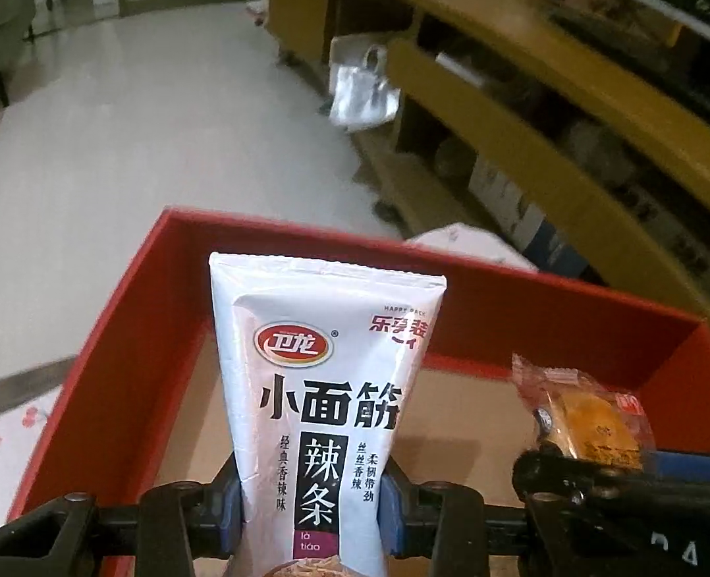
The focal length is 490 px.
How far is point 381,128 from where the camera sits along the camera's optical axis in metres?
0.78

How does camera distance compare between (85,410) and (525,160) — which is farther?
(525,160)

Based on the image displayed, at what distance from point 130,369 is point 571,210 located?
1.181 ft

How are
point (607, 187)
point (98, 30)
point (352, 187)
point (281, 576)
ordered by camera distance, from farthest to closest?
point (98, 30) → point (352, 187) → point (607, 187) → point (281, 576)

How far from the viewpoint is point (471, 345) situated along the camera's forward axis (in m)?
0.25

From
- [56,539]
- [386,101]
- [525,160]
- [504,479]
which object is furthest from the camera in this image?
[386,101]

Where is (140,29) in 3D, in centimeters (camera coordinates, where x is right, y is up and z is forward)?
(-81.6, 106.4, 163.4)

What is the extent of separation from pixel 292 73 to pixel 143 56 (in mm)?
526

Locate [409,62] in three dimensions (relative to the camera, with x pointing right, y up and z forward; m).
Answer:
(0.073, 0.291, 0.582)

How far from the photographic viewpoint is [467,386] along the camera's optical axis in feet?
0.82

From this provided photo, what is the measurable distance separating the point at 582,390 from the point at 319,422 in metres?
0.11

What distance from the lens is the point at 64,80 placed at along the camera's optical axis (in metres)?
1.24

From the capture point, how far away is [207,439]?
20.8 centimetres

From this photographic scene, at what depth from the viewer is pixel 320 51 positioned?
3.223 feet

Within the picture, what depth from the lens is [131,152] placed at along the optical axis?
0.92m

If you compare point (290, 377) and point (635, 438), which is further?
point (635, 438)

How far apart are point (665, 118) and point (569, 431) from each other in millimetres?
302

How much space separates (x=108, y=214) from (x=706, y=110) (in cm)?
85.7

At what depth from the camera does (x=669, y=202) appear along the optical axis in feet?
1.13

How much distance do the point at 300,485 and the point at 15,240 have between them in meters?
0.82

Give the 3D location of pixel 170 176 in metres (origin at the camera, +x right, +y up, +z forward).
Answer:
(-0.340, 0.218, 0.866)

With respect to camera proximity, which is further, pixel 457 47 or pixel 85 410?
pixel 457 47

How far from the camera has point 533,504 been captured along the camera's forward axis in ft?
0.30
